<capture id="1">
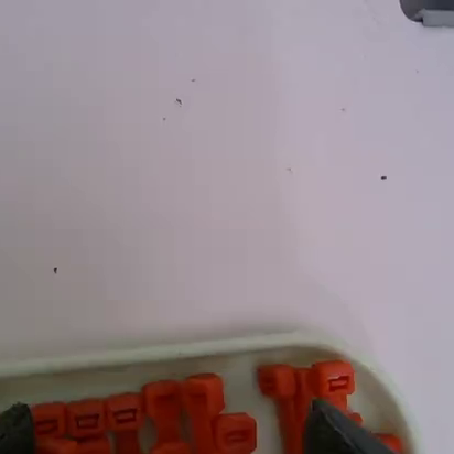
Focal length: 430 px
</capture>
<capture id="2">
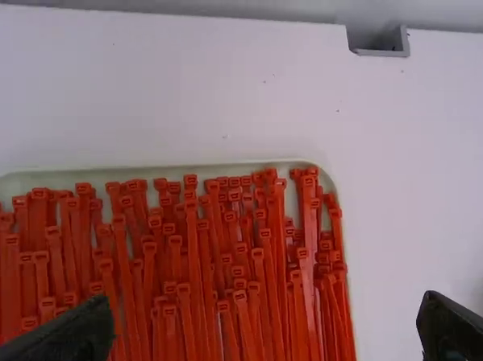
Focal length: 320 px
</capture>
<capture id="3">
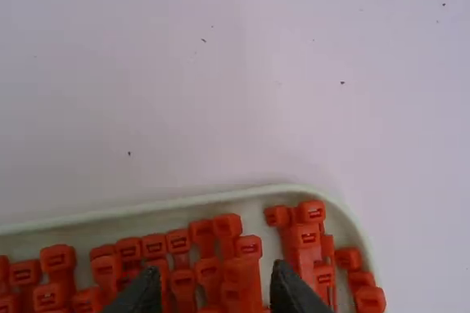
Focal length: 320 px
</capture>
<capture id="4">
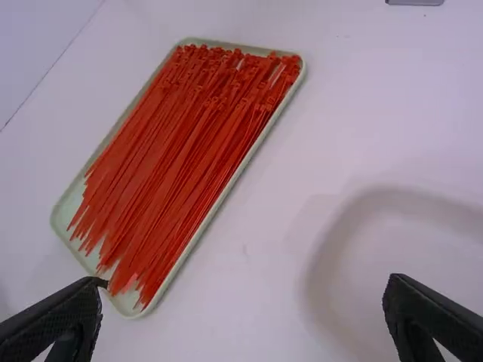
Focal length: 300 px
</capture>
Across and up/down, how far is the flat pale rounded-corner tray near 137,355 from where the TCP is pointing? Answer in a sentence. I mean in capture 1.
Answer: Before approaching the flat pale rounded-corner tray near 137,355, the arm must first move 0.8 centimeters to the left and 0.7 centimeters up.
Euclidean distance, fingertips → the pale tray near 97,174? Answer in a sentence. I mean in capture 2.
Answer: The distance from the fingertips to the pale tray near 97,174 is 18.8 centimeters.
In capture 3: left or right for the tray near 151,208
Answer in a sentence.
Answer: The side of the gripper that the tray near 151,208 is on is the left.
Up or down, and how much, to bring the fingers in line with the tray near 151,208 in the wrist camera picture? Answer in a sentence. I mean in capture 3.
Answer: Seen from the wrist camera, the tray near 151,208 sits off the gripper axis vertically, at 0.4 centimeters up.
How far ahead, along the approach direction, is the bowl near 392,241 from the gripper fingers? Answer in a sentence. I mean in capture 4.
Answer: Only counting the approach direction, the bowl near 392,241 is forward of the fingertip plane by 13.3 centimeters.
